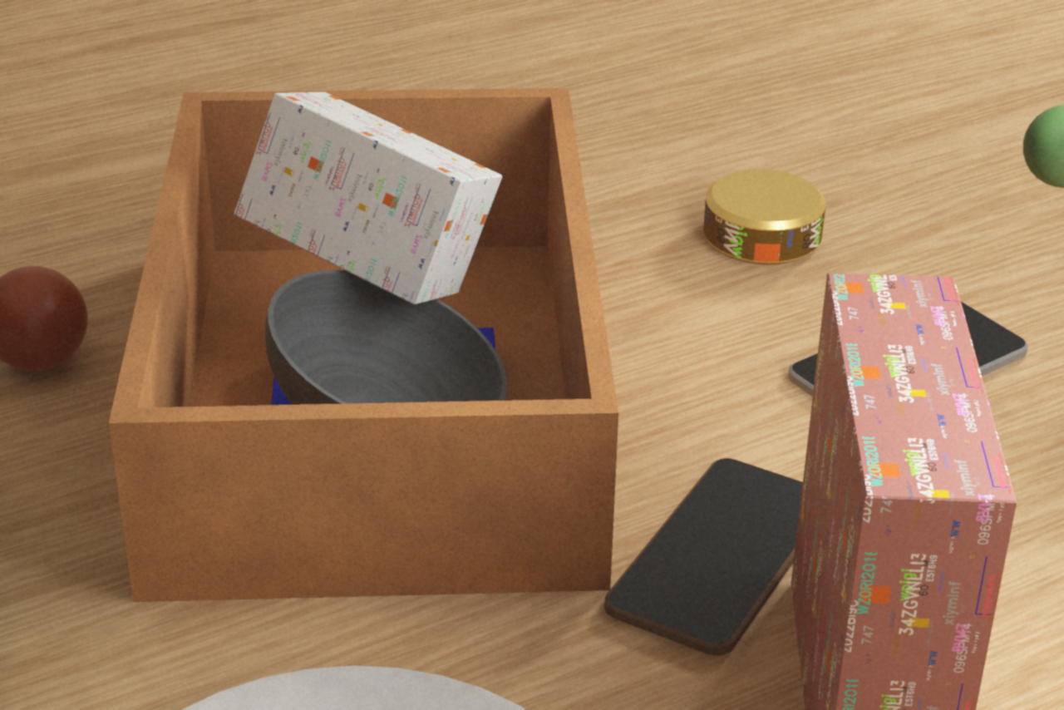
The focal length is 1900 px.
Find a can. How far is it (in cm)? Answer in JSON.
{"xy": [764, 216], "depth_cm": 131.9}
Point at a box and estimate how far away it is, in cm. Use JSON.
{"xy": [366, 195], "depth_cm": 111.8}
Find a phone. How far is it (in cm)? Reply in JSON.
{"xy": [713, 559], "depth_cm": 105.3}
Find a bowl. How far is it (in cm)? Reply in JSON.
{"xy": [374, 346], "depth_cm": 115.3}
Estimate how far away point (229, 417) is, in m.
0.97
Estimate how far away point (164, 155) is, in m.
1.46
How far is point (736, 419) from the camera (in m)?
1.18
